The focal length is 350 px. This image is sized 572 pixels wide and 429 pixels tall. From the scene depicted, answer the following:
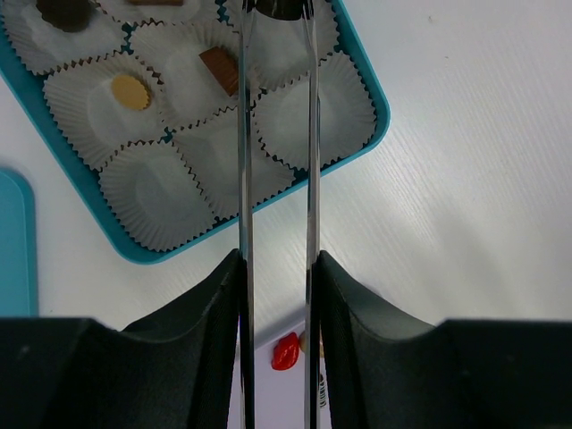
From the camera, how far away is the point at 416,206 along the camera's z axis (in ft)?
0.884

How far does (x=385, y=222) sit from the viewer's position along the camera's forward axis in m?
0.271

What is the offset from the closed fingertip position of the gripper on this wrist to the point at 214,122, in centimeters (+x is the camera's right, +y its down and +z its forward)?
(-4.3, -7.9, 7.7)

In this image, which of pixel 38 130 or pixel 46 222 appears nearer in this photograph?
pixel 38 130

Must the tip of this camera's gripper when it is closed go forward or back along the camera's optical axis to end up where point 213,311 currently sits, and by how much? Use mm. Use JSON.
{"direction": "back", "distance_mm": 64}

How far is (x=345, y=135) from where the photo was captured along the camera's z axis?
237 millimetres

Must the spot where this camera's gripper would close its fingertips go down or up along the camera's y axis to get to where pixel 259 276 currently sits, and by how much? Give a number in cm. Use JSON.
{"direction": "down", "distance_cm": 2.9}

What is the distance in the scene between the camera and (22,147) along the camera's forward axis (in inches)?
9.76

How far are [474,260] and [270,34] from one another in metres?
0.230

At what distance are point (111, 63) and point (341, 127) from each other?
0.154 metres

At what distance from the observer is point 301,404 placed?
0.293 meters

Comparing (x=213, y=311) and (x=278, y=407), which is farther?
(x=278, y=407)

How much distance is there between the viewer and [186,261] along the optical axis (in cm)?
26.9

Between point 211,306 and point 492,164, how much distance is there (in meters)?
0.258

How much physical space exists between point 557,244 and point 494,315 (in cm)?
7.5

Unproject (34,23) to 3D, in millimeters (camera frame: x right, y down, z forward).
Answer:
(-161, -123, 222)

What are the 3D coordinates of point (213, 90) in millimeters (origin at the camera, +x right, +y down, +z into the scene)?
(-50, -85, 235)

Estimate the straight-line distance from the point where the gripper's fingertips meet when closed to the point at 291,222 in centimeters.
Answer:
11.9

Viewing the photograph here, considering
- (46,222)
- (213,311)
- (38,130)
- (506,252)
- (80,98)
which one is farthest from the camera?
(506,252)

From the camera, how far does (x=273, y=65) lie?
23.2 centimetres

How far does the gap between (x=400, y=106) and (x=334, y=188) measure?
0.250ft

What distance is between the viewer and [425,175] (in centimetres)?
26.6

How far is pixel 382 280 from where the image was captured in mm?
279

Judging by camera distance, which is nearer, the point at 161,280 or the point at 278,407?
the point at 161,280

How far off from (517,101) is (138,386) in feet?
1.003

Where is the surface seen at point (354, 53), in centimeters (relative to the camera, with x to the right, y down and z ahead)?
(4.0, -9.7, 20.7)

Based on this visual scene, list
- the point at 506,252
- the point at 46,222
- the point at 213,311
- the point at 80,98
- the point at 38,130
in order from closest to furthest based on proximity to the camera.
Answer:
the point at 213,311, the point at 38,130, the point at 80,98, the point at 46,222, the point at 506,252
